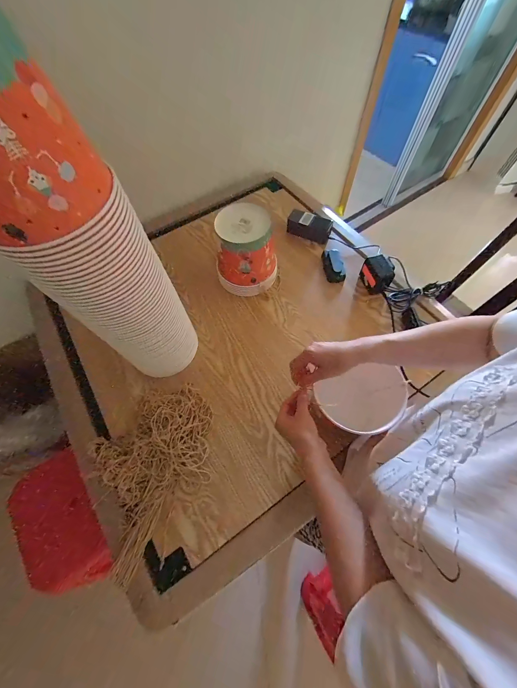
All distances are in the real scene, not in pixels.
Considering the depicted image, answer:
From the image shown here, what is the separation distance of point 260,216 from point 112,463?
62.8 cm

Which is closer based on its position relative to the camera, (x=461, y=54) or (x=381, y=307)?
(x=381, y=307)

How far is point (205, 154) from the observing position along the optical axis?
105.3 centimetres

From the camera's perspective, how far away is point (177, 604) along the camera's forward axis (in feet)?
1.489

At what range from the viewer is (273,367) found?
2.093 feet

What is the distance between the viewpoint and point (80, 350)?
63.4 cm

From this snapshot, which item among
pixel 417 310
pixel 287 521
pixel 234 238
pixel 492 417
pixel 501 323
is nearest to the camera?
pixel 492 417

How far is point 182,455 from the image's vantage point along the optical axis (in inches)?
20.46

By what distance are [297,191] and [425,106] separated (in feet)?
6.197

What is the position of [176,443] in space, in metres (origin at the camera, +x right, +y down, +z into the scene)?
(-0.162, 0.197, 0.526)

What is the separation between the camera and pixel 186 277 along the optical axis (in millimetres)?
743

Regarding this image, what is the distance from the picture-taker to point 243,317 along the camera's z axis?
69.2 cm

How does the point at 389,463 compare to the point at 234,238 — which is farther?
the point at 234,238

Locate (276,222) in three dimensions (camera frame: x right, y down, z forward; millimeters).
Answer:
(61, -399, 865)

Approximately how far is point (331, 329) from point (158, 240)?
567mm

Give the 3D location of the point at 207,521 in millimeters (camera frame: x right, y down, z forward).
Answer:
(-96, 339, 504)

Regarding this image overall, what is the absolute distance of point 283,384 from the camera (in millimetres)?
620

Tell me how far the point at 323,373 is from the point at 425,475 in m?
0.216

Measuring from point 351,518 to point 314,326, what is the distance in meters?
0.440

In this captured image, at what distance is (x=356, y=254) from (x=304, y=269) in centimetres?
16.0

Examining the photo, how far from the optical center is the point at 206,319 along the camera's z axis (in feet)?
2.281

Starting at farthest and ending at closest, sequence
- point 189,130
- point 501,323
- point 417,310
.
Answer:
1. point 189,130
2. point 417,310
3. point 501,323

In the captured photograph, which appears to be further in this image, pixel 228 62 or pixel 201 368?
pixel 228 62
